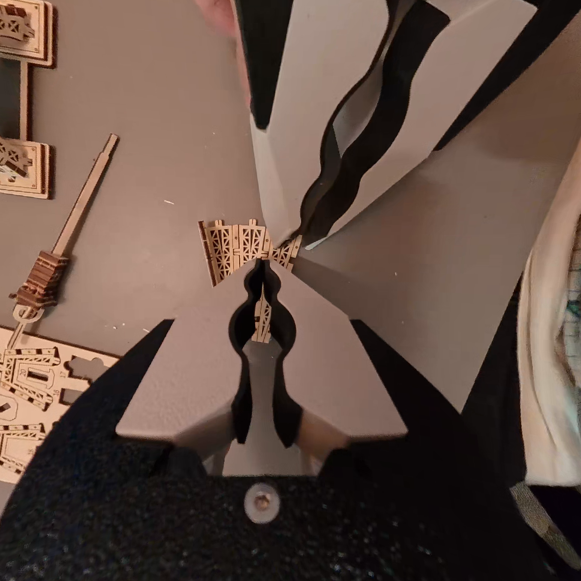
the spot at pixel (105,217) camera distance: 145 mm
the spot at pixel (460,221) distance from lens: 166 mm
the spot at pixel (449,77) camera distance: 93 mm
